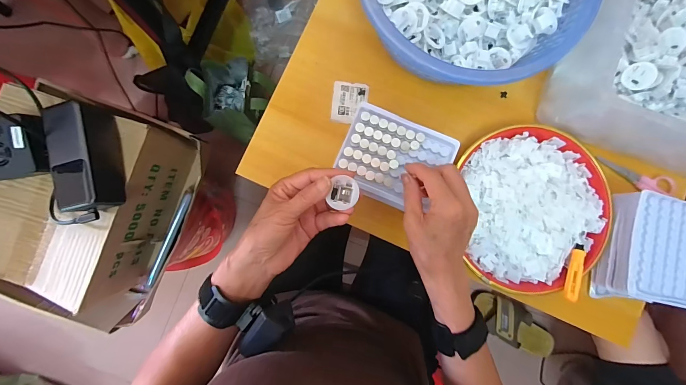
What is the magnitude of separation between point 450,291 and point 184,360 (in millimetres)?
267

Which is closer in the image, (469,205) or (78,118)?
(469,205)

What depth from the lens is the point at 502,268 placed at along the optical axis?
409mm

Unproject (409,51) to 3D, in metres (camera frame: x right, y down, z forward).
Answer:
(0.073, -0.153, 0.335)

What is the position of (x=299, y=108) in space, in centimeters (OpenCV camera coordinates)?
(-6.0, -11.5, 42.5)

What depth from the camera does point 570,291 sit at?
38.6 cm

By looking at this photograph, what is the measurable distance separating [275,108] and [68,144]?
24.1 centimetres

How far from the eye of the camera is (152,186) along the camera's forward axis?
0.462 m

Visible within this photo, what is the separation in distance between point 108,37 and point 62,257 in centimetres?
62.1

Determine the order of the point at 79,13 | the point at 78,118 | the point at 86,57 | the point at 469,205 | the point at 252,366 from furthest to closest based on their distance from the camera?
the point at 86,57
the point at 79,13
the point at 78,118
the point at 469,205
the point at 252,366

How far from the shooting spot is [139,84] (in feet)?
2.381

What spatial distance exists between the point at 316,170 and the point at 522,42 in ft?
1.010

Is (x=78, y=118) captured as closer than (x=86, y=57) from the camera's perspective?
Yes

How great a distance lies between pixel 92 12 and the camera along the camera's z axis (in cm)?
68.2

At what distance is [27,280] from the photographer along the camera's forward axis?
0.407m

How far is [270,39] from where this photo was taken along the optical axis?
0.893 metres

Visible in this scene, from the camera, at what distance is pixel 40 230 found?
0.416 metres

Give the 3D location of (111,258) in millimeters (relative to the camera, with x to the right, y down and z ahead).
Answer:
(-316, 91, 423)

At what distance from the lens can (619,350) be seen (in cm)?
64.9

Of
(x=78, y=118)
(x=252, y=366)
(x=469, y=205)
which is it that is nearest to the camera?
(x=252, y=366)

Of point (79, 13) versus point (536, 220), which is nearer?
point (536, 220)

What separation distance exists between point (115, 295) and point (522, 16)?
69.3 cm

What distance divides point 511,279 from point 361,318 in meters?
0.206
